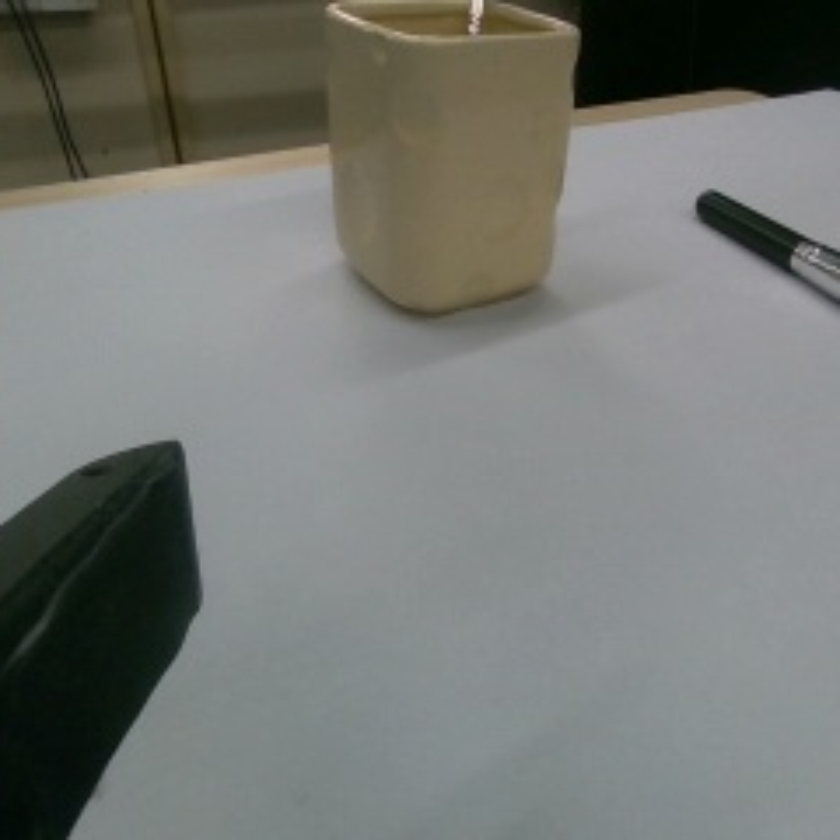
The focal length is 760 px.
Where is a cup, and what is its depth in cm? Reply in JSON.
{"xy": [449, 99], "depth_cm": 26.5}
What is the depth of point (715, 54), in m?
1.426
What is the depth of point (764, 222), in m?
0.387
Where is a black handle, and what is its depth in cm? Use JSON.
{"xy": [722, 215], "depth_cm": 40.5}
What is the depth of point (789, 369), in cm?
30.5
